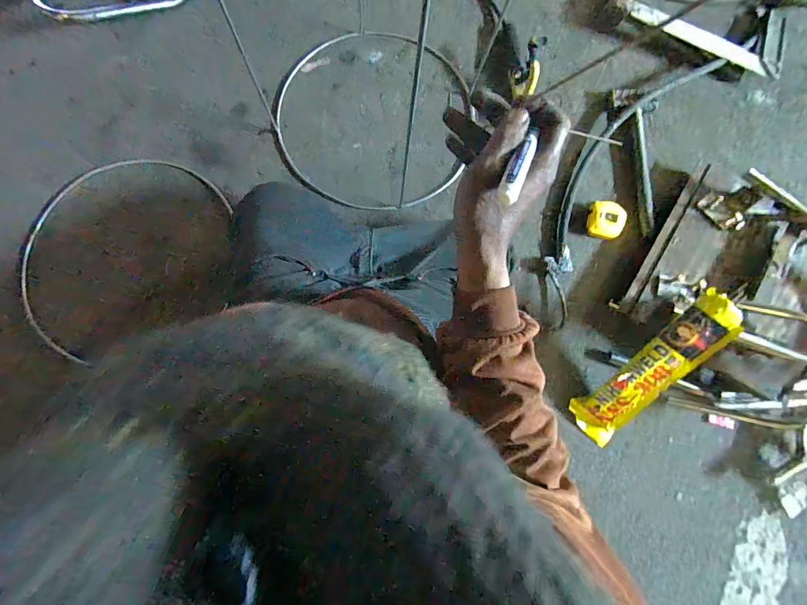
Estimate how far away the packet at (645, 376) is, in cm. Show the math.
Edge pixels: (579, 428), (733, 302)
True size ~ 34.4 cm
Size in pixels = sqrt((733 - 579)**2 + (428 - 302)**2) = 199 px
Focal length ~ 390 px
Depth = focal length * true size / size in pixels = 390 * 34.4 / 199 = 67.4 cm
